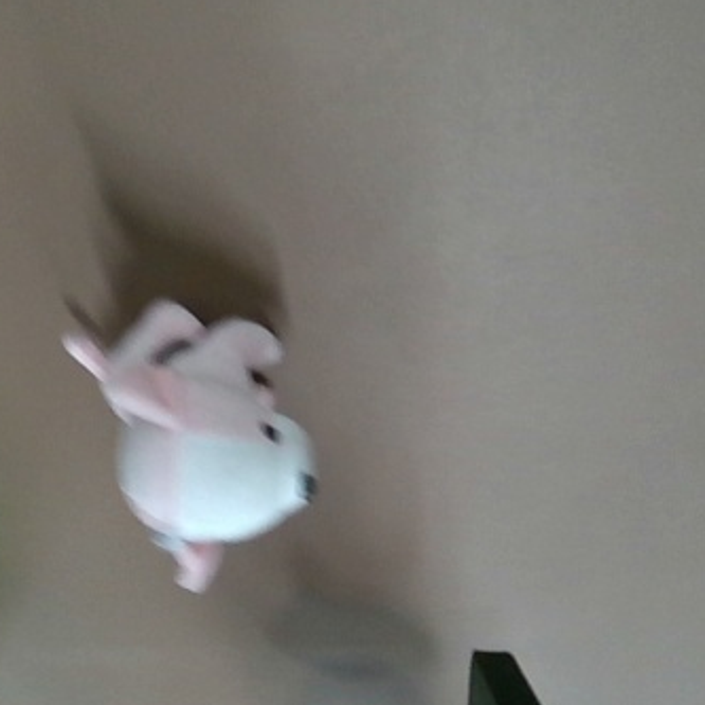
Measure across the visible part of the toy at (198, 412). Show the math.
True span ≈ 16.9 cm
Opposite edges: (156, 303), (247, 538)
Apparent span = sqrt((247 - 156)^2 + (538 - 303)^2) = 252 px
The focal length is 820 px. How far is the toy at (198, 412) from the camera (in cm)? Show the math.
Distance = focal length * true span / apparent span = 820 * 16.9 / 252 = 55.0 cm
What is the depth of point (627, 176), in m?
0.46
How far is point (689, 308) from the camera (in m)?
0.51
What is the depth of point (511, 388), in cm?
56.7
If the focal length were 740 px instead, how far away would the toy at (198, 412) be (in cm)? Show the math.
Distance = focal length * true span / apparent span = 740 * 16.9 / 252 = 49.6 cm
